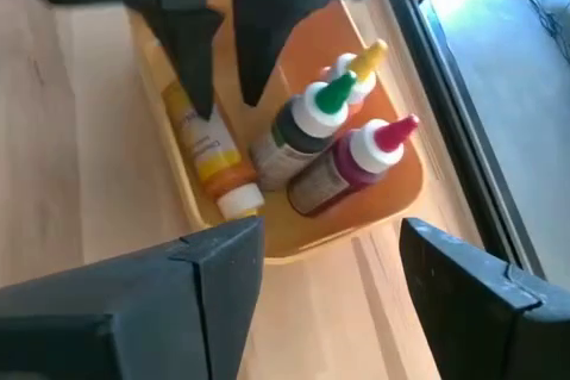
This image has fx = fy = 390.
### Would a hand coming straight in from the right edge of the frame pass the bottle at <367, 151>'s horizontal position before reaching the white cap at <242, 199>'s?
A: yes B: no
A

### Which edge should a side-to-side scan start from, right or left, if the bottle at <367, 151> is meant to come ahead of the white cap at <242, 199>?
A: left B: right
B

